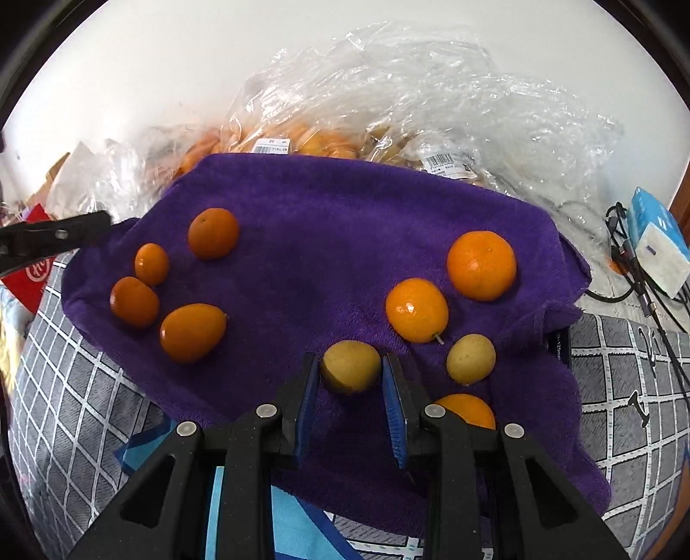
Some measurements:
- What's the distance between the point at x=321, y=374 and the point at x=142, y=203 in centimeters?
- 28.2 cm.
- Compute the depth of the point at x=260, y=330 in camera coordinates. (in centimeters)
- 14.5 cm.
- Give the depth of the point at x=261, y=248 relative to the camera. (in centimeters)
- 18.5 cm.
- Estimate how far from the lens the point at x=369, y=351 is. (in centimeters)
- 11.4 cm.
- Please report how much more distance separates the camera from the point at x=142, y=203 than from the point at x=163, y=309. (in centimeters)
- 6.4 cm.
- What depth does the camera see the point at x=321, y=374 at in centimeters?
- 11.3 cm.
- i need the depth for the point at x=144, y=431
(in centimeters)
- 11.2 cm.
